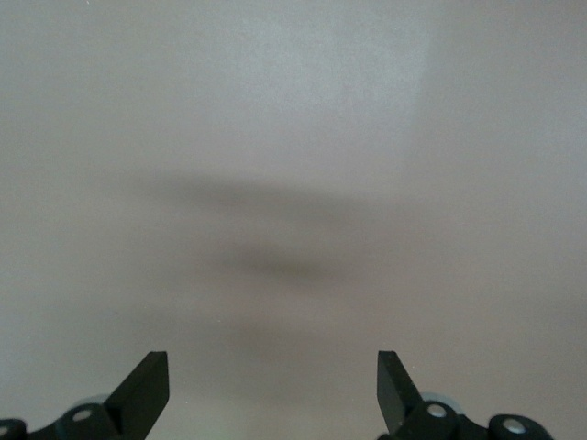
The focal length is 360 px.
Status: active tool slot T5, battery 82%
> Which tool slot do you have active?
My active tool slot is T5.
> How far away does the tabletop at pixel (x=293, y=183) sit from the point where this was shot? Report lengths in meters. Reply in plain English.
Estimated at 0.444 m.
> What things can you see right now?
I can see my two black gripper fingers and a plain, pale greyish surface.
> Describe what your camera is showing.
The two black fingers of my gripper are held open in front of a bare, pale grey surface with faint shadows and a soft glare near the top.
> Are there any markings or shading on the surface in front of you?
The surface is mostly plain, with soft, blurry dark smudges of shadow near the middle.
